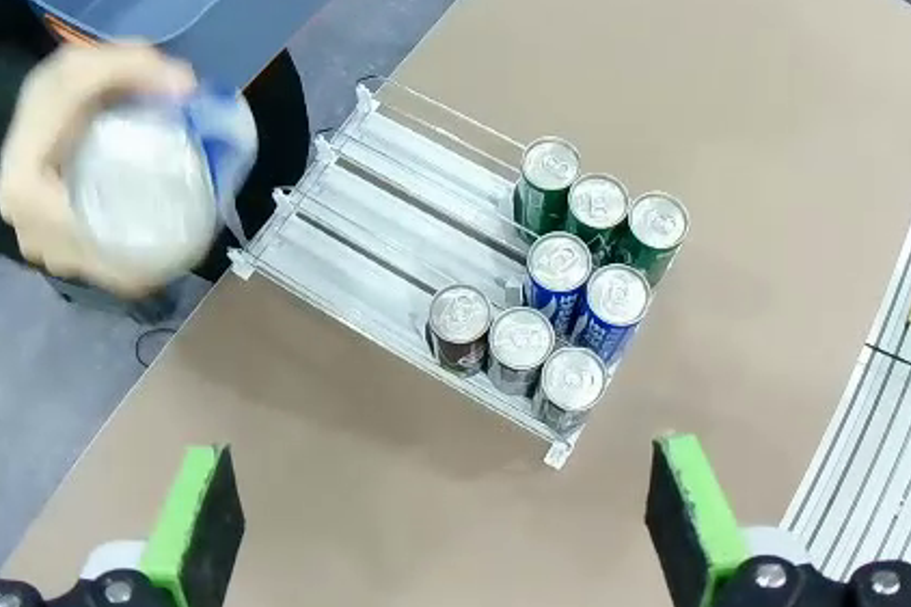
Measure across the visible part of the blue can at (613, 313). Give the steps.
True span ≈ 4.7 cm
Endpoints: (585, 297), (635, 326)
Span in the image = √((635 − 585)² + (326 − 297)²) = 58 px
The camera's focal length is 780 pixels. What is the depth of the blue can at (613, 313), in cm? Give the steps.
Depth = focal length × true span / span in the image = 780 × 4.7 / 58 = 63.2 cm
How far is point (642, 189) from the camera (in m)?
0.80
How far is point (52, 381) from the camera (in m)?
1.65
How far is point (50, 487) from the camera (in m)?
1.53
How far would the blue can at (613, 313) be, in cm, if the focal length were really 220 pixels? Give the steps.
Depth = focal length × true span / span in the image = 220 × 4.7 / 58 = 17.8 cm
